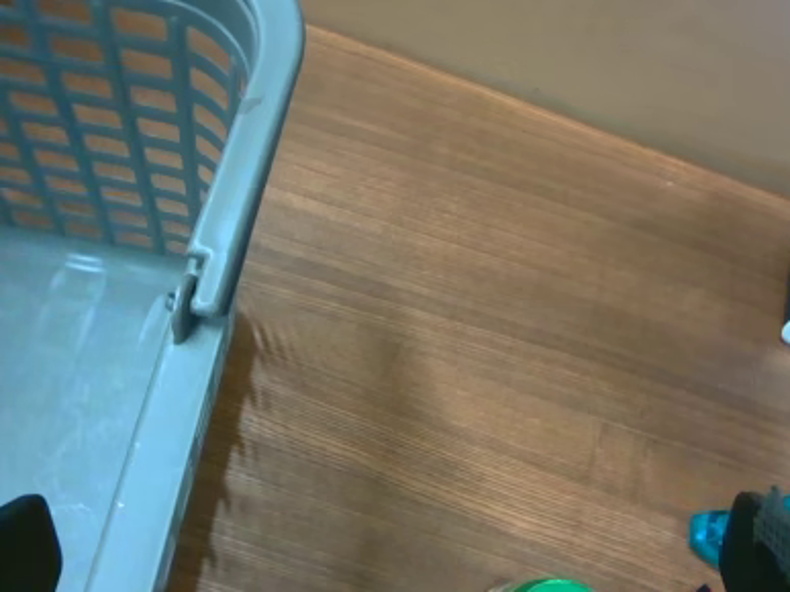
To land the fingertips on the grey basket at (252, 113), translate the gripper 4.6 cm to the left, 3.0 cm up and 15.4 cm forward.
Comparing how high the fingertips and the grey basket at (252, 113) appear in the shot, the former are lower.
